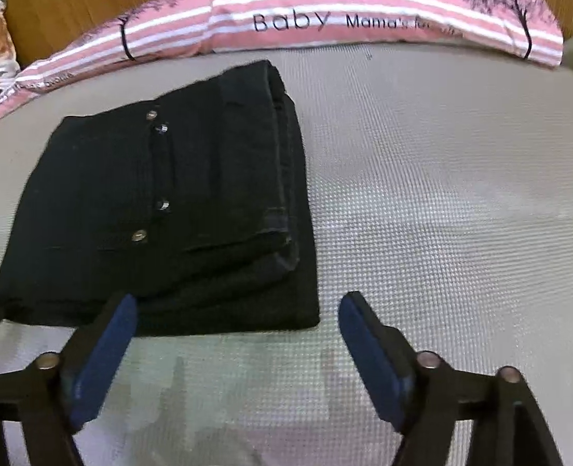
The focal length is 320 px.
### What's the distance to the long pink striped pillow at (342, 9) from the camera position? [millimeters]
311 mm

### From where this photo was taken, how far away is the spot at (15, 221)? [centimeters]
21.4 cm

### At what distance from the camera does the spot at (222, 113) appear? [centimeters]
20.8 cm

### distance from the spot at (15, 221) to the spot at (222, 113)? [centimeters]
21.7 cm

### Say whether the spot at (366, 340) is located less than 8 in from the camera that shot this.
Yep

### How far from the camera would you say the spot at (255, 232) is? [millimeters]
160 mm

